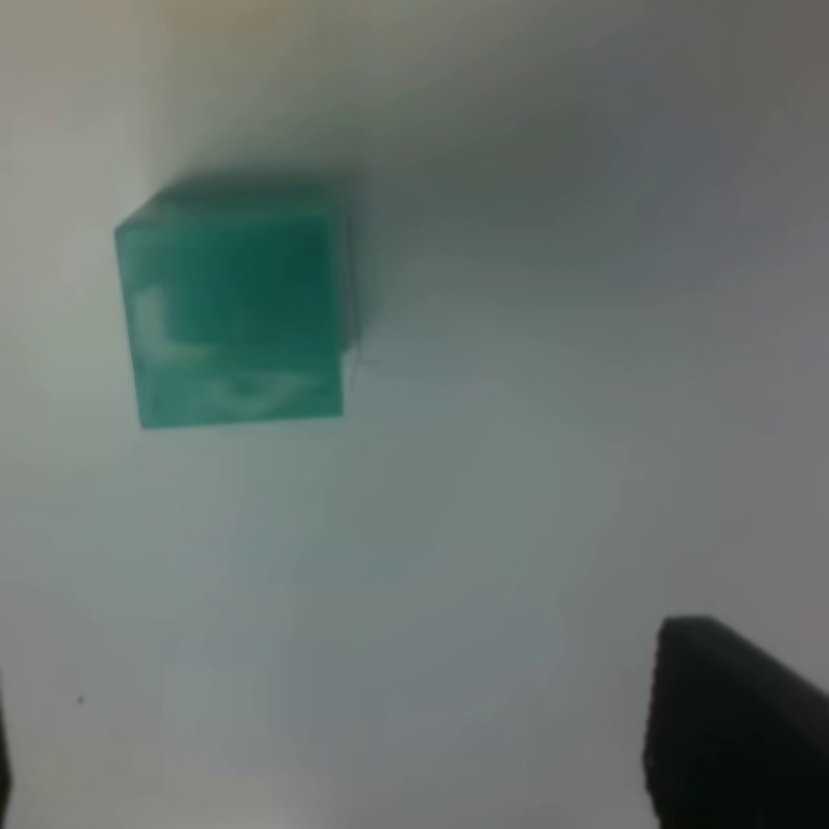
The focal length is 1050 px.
1. Judging by the image, how wide do you think the teal-green cube at (228, 266) is?
a) 26 mm b) 40 mm
b
